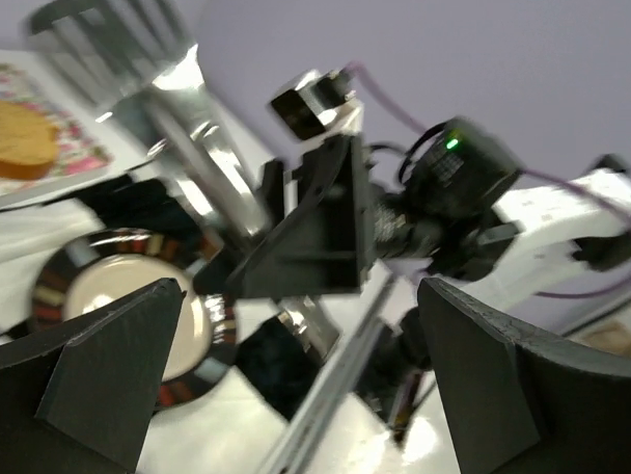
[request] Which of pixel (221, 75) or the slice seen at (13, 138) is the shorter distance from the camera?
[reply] The slice seen at (13, 138)
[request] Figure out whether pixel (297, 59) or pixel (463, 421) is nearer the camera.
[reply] Pixel (463, 421)
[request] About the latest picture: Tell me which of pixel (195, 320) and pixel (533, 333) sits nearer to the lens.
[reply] Pixel (533, 333)
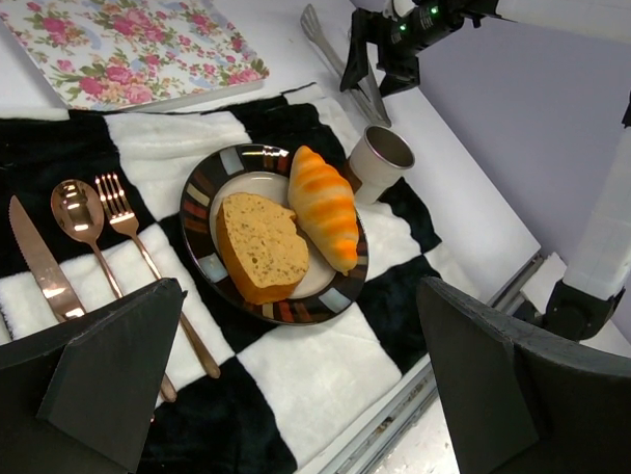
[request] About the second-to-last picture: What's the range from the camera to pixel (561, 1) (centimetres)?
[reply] 65.0 cm
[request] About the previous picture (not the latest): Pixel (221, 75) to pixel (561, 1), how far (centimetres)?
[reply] 67.0 cm
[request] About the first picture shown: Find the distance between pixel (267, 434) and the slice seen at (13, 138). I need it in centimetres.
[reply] 46.0 cm
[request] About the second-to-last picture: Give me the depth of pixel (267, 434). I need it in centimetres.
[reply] 45.3 cm
